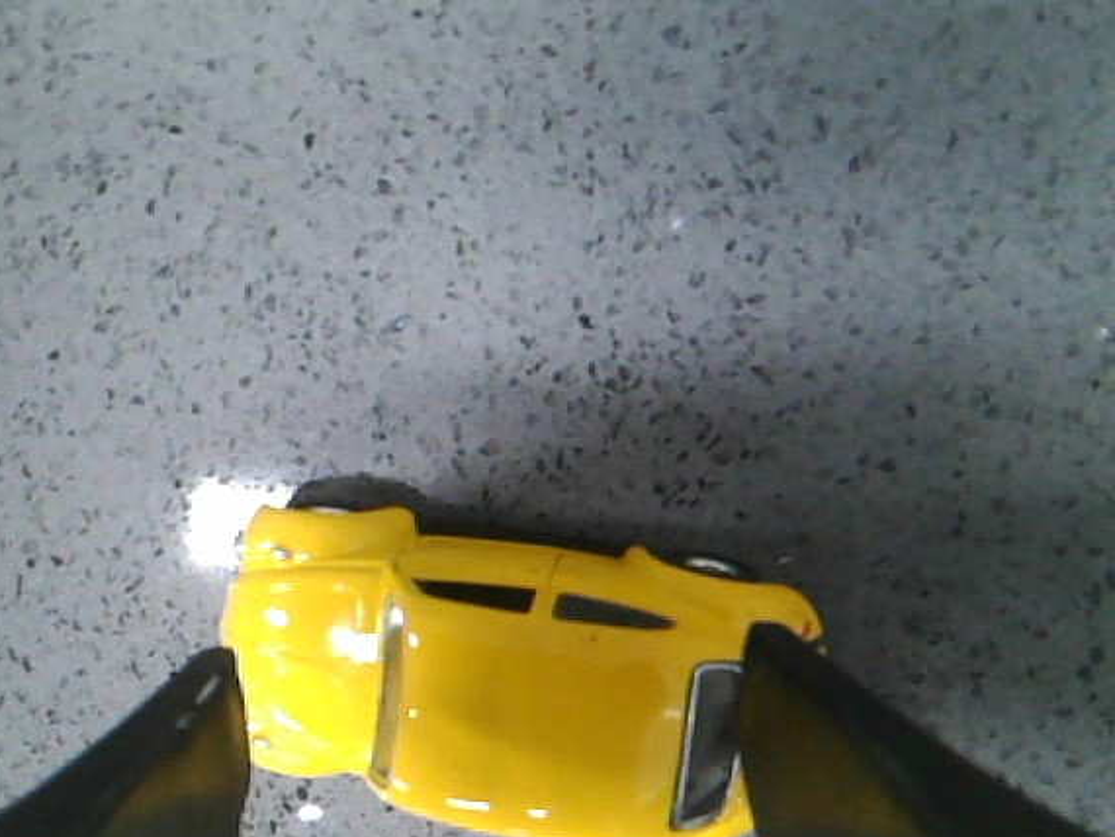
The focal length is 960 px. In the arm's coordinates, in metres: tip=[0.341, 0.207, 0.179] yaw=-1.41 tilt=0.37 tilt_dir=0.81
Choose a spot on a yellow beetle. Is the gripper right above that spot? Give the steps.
Yellow beetle: at (517, 689)
Where the gripper would land: (548, 646)
Offset right in the picture ≈ -0.005 m
Offset up in the picture ≈ -0.006 m
Picture right, in the arm's axes = (cos(yaw), sin(yaw)) = (cos(-1.41), sin(-1.41)) = (0.160, -0.987)
Picture up, in the arm's axes = (-sin(yaw), cos(yaw)) = (0.987, 0.160)
Move = offset right × picture right + offset up × picture up = -0.005 × (0.160, -0.987) + (-0.006) × (0.987, 0.160) = (-0.007, 0.004) m
Target = tip + move = (0.341, 0.207) + (-0.007, 0.004) = (0.334, 0.211) m
Distance to move = √((-0.007)² + 0.004²) = 0.008 m
Lined up (within 0.02 m)? 0.008 < 0.02, so yes
